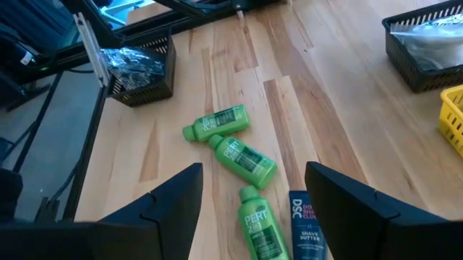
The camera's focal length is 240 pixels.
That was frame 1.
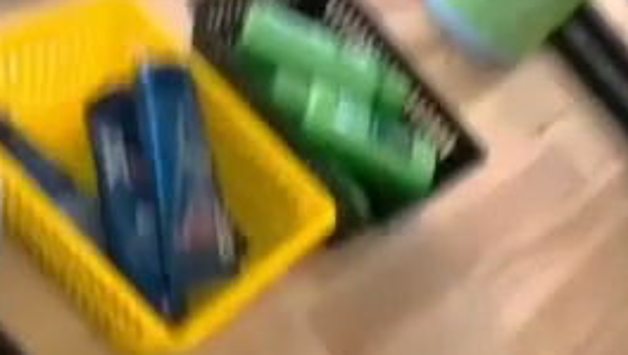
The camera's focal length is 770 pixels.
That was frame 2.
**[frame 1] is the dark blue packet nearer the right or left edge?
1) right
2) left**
1

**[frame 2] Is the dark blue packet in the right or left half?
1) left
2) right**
1

